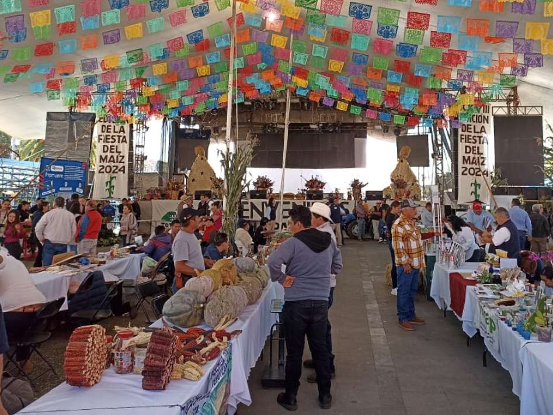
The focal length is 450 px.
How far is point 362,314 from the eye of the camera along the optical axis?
247 inches

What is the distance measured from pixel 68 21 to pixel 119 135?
266 inches

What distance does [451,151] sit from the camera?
15555mm

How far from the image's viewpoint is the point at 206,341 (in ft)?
9.20

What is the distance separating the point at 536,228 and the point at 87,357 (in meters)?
9.32

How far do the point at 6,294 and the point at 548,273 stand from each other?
469cm

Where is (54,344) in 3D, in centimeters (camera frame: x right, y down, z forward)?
(-241, 149, 511)

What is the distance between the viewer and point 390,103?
15.2 meters

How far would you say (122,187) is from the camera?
46.7ft

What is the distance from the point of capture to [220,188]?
583 cm

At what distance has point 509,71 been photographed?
1143 centimetres

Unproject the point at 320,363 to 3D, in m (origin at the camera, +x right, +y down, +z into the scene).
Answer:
(0.35, 1.21, 3.47)

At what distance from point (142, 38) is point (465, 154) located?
9417 millimetres

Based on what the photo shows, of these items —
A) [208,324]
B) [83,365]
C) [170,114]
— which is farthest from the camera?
[170,114]

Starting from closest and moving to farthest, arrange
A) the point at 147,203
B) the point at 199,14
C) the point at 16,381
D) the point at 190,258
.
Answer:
the point at 16,381
the point at 190,258
the point at 199,14
the point at 147,203

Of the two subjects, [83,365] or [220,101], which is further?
[220,101]

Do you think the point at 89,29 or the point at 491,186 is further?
the point at 491,186

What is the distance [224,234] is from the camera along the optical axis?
211 inches

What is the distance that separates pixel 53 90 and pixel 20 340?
9181 millimetres

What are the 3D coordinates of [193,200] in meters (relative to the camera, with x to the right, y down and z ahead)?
(-2.76, -0.22, 15.36)

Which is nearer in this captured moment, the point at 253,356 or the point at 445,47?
the point at 253,356

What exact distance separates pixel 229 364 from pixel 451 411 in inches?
69.9

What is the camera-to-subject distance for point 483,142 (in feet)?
43.3
